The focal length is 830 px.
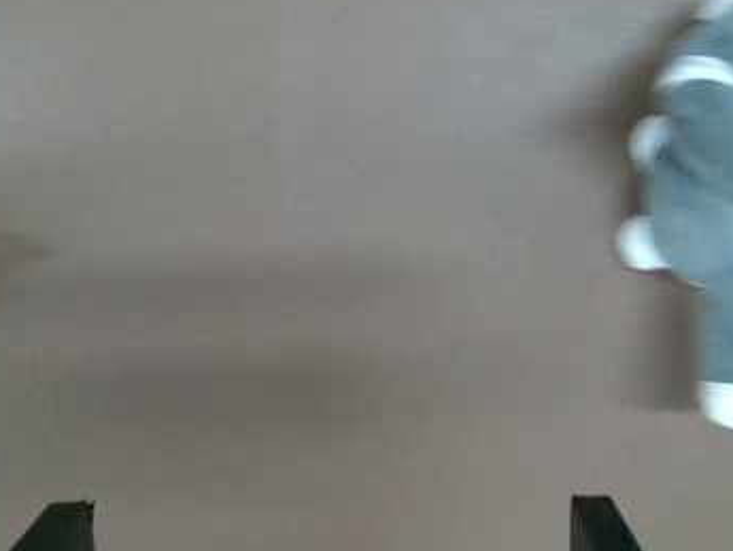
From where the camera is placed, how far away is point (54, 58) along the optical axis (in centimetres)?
60.9

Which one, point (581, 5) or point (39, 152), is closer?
point (581, 5)

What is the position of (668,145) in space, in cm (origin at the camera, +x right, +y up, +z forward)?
(19.5, 8.4, 52.1)

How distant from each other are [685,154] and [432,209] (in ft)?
0.62

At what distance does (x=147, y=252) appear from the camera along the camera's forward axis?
0.63 meters

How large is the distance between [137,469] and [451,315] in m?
0.27

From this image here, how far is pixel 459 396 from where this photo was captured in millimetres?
625

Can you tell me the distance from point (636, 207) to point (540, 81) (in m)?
0.11

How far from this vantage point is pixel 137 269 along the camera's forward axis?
631mm

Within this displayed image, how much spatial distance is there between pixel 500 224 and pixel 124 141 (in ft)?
0.94

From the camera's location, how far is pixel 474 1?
1.887ft

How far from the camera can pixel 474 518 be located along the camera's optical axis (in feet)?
2.10

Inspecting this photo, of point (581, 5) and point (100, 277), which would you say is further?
point (100, 277)

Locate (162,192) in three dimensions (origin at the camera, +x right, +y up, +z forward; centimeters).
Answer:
(-15.3, 6.3, 61.9)

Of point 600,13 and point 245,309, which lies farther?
point 245,309

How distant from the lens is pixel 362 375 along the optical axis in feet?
2.06

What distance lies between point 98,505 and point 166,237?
8.72 inches

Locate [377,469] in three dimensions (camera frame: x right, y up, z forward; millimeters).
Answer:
(8, -147, 640)

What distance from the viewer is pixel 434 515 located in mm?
642

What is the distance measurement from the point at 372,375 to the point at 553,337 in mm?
138

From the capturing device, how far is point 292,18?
589 millimetres
